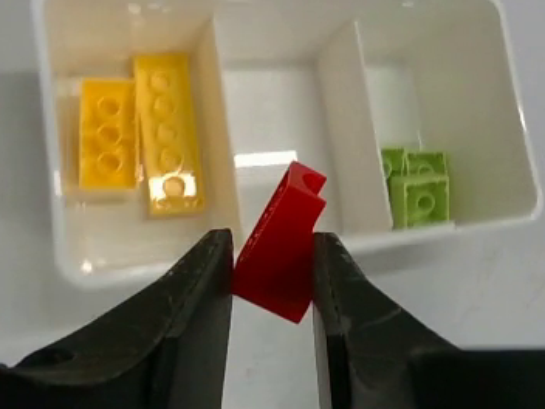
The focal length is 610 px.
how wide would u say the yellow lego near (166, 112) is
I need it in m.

The yellow lego near (166, 112): about 0.032 m.

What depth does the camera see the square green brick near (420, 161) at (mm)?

The square green brick near (420, 161) sits about 412 mm away.

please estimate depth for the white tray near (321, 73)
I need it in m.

About 0.407 m.

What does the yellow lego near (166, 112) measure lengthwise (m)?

It's 0.094 m long.

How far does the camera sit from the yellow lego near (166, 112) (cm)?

The camera is 35.9 cm from the yellow lego near (166, 112).

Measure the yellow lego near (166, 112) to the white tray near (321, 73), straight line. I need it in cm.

approx 10.9 cm

